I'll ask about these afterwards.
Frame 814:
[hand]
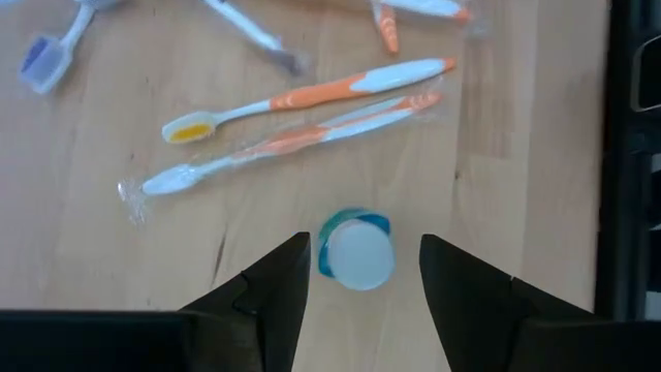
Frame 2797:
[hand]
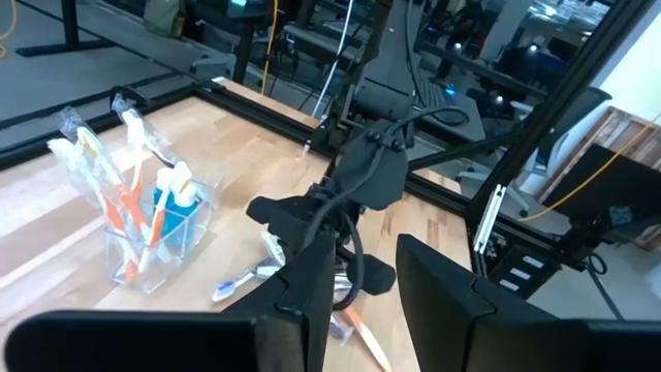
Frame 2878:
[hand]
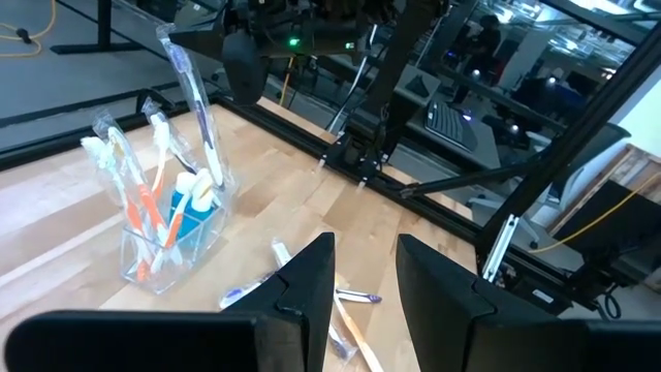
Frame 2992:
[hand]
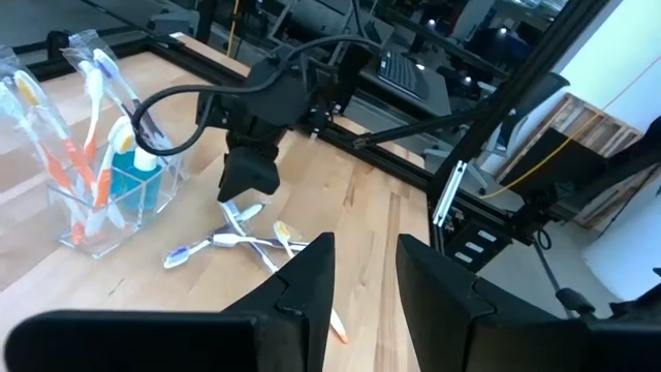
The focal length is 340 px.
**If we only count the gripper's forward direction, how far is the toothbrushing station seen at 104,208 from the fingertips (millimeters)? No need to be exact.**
Approx. 204 millimeters.

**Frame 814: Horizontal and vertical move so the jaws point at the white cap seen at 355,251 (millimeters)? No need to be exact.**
3 millimeters to the left, 3 millimeters down.

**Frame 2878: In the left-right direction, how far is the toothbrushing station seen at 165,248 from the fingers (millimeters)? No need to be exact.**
194 millimeters to the left.

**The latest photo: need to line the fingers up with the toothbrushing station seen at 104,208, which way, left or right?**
Left.

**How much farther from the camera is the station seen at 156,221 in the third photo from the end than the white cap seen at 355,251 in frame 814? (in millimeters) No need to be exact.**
225 millimeters.

